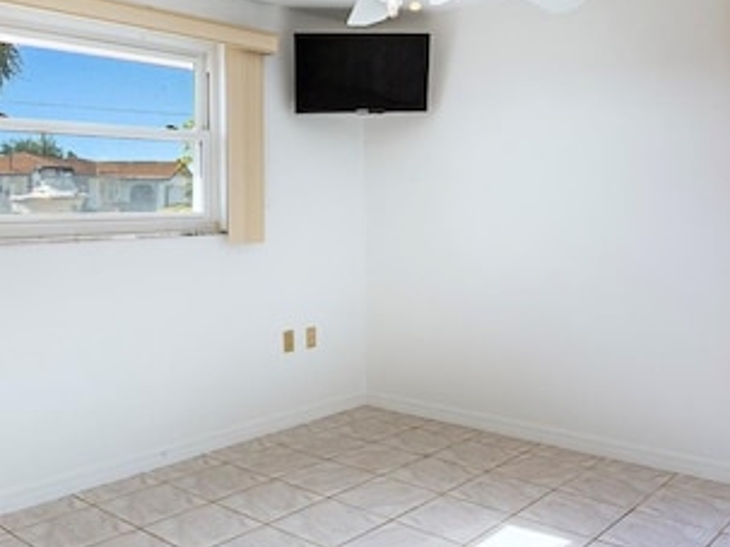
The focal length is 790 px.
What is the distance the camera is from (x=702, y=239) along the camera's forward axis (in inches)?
129

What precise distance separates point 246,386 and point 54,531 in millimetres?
1249

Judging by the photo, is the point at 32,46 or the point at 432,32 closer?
the point at 32,46

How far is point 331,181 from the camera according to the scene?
433cm

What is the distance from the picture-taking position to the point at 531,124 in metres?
3.77

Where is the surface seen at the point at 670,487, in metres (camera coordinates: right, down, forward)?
(1.25, 0.87, 3.24)

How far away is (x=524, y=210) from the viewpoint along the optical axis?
3.83 metres

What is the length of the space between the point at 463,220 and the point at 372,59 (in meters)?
0.95

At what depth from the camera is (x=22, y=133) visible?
3167 mm

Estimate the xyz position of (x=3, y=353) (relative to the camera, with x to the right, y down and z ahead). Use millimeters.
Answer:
(-1381, 299, 3082)

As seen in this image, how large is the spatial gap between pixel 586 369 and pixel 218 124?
6.90 ft

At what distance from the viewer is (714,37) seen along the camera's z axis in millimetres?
3171

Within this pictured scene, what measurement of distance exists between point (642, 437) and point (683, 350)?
45cm

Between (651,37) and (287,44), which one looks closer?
(651,37)

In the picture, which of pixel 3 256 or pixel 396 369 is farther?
pixel 396 369

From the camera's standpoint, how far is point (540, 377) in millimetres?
3855

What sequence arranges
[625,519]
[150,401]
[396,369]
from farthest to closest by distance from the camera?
[396,369] > [150,401] > [625,519]

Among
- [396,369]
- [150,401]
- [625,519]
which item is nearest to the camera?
[625,519]

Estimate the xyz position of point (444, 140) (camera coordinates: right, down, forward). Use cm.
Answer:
(42, -70, 412)

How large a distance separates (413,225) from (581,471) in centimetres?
155

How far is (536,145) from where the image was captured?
12.3 ft

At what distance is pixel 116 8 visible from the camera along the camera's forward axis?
10.5 ft

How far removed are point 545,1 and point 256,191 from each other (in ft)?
5.93
